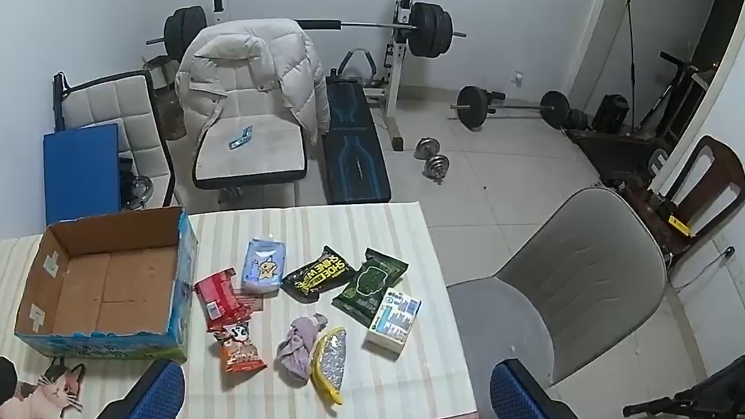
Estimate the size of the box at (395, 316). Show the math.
Real span ≈ 9.7 cm
Edges: (382, 346), (406, 294)
Apparent span = sqrt((406 - 382)^2 + (346 - 294)^2) = 57 px
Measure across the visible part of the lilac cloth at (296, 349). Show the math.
Real span ≈ 9.3 cm
Edges: (290, 371), (307, 317)
Apparent span = sqrt((307 - 290)^2 + (371 - 317)^2) = 57 px
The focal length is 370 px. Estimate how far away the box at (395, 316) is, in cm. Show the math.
Distance = focal length * real span / apparent span = 370 * 9.7 / 57 = 63.0 cm
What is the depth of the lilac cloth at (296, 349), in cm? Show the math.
Distance = focal length * real span / apparent span = 370 * 9.3 / 57 = 60.4 cm
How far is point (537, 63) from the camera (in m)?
2.144
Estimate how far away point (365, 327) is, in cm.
63.2
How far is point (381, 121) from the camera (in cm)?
215.2
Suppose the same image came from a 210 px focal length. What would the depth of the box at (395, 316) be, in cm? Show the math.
Distance = focal length * real span / apparent span = 210 * 9.7 / 57 = 35.7 cm
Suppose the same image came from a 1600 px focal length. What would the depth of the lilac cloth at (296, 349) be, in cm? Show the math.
Distance = focal length * real span / apparent span = 1600 * 9.3 / 57 = 261.1 cm
